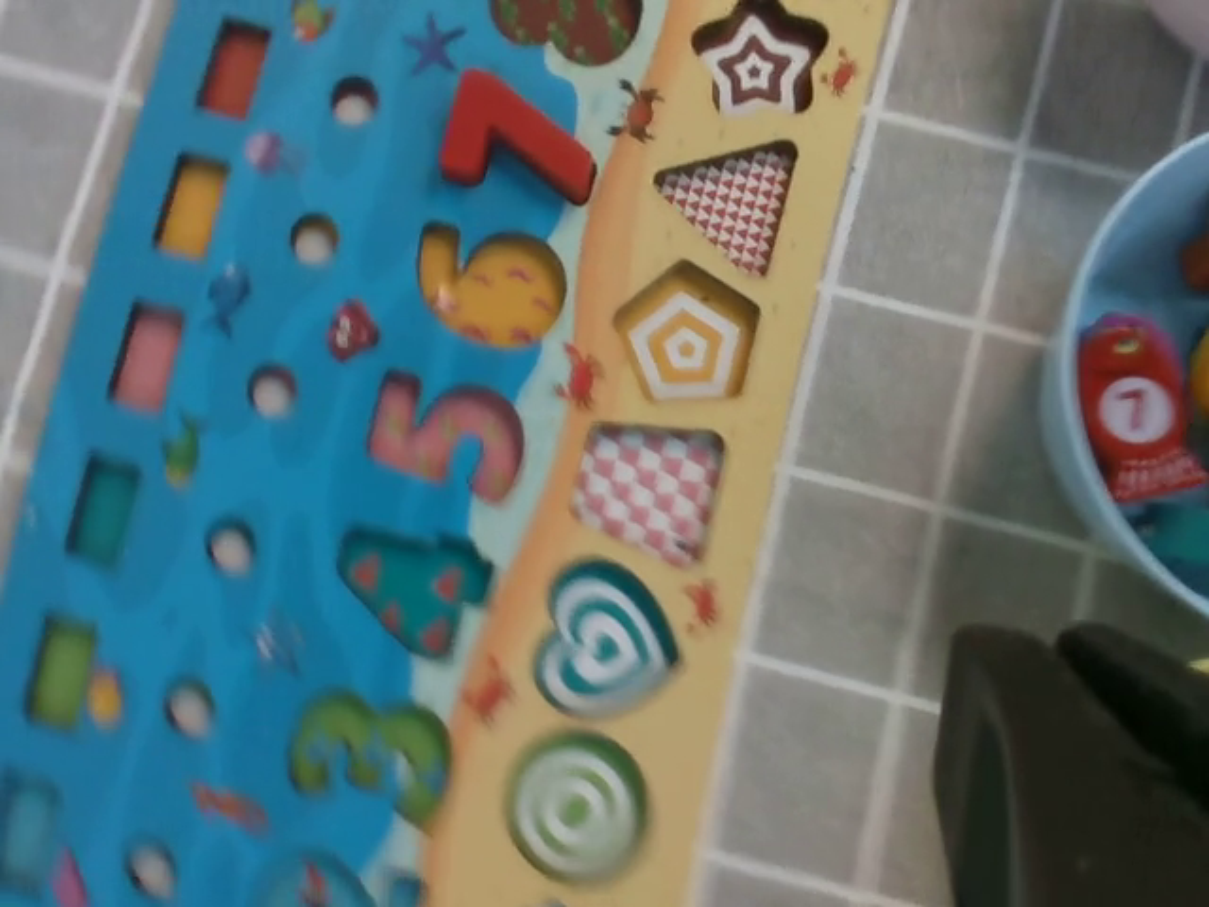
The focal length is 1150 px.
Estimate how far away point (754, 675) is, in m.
0.295
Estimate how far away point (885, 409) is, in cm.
29.4
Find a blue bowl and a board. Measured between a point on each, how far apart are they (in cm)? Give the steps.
Blue bowl: pixel (1126, 274), depth ≈ 28.9 cm
Board: pixel (401, 486), depth ≈ 30.2 cm
Gap across the image ≈ 19.1 cm
Depth gap = 30.2 - 28.9 = 1.3 cm
Straight-line distance = sqrt(gap across the image^2 + depth gap^2) = sqrt(19.1^2 + 1.3^2) = 19.1 cm
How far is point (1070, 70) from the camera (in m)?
0.299
